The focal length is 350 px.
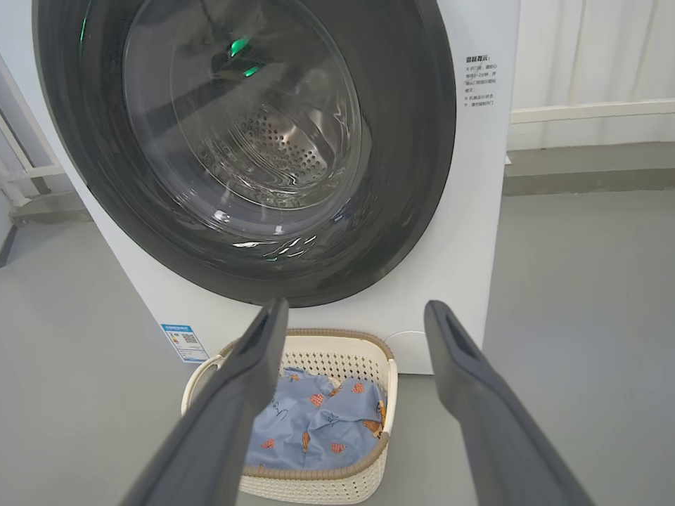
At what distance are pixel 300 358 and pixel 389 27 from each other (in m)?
0.476

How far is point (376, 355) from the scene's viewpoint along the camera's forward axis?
51.9 cm

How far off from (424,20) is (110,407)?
77.2 centimetres

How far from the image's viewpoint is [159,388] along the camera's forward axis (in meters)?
0.659

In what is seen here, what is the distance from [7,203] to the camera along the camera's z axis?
1.421 m

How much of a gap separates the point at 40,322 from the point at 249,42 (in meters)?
0.952

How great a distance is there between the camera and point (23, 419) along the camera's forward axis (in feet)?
2.111

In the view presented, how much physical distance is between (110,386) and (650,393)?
936mm

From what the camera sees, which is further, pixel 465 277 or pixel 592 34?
pixel 592 34

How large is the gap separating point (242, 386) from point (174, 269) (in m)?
0.473

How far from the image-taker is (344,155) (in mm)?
415

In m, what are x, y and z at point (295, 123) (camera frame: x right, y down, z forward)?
(-0.051, -0.158, 0.423)

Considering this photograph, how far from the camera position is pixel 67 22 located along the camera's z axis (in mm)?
336

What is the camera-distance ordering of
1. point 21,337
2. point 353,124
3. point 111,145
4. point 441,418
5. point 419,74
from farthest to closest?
point 21,337 → point 441,418 → point 111,145 → point 353,124 → point 419,74

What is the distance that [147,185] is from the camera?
454 millimetres

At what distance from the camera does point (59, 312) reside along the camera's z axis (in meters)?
0.926

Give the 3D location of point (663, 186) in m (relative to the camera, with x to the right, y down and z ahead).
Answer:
(0.972, -0.199, 0.993)

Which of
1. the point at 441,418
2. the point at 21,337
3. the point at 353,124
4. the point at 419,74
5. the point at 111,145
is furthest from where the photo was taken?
the point at 21,337

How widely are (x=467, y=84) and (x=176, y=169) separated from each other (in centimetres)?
36.8

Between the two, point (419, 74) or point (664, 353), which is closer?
point (419, 74)

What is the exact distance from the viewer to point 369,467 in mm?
368

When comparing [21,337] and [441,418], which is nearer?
[441,418]

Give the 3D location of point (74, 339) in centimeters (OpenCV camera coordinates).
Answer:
(-62.8, 20.6, 82.4)
